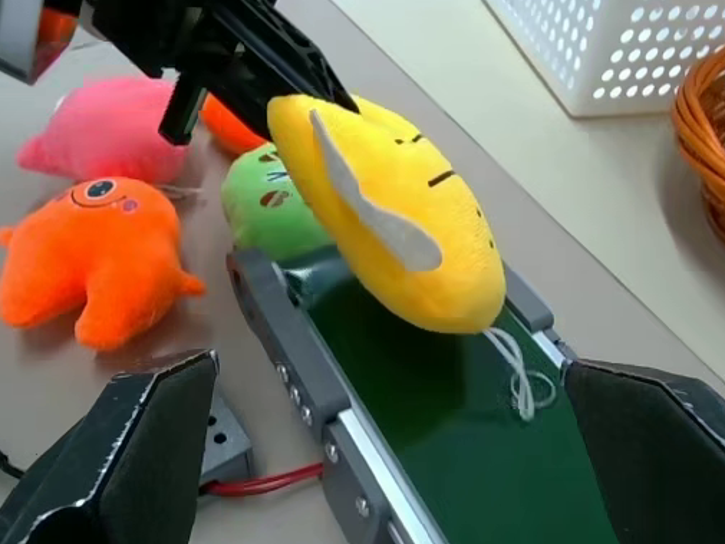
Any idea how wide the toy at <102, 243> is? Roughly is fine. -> Close to 10 centimetres.
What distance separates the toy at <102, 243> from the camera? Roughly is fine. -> I'd say 28 centimetres.
